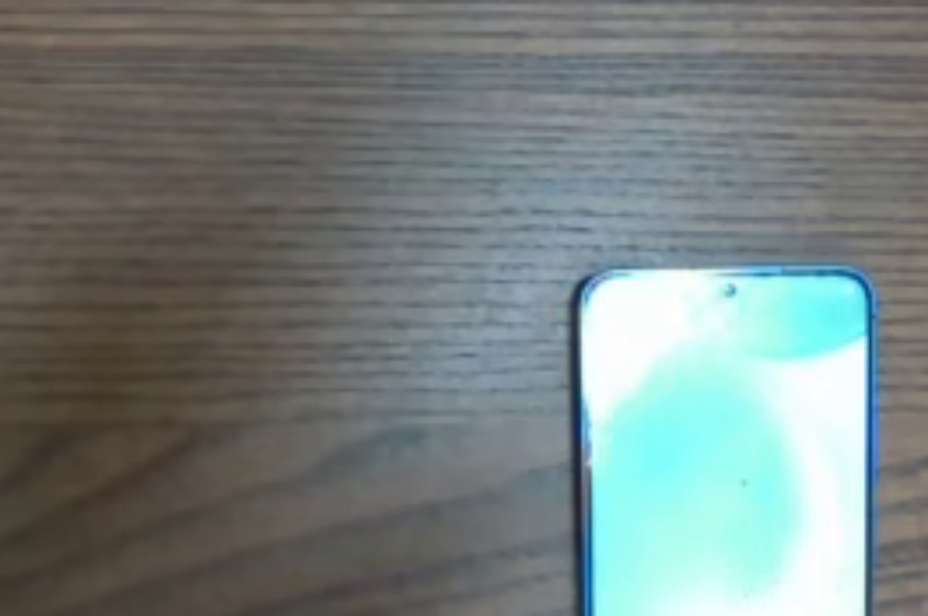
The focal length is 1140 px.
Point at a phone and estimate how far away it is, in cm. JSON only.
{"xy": [723, 351], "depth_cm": 28.4}
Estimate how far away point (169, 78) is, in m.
0.272
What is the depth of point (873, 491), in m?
0.302
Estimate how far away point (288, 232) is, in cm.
27.8
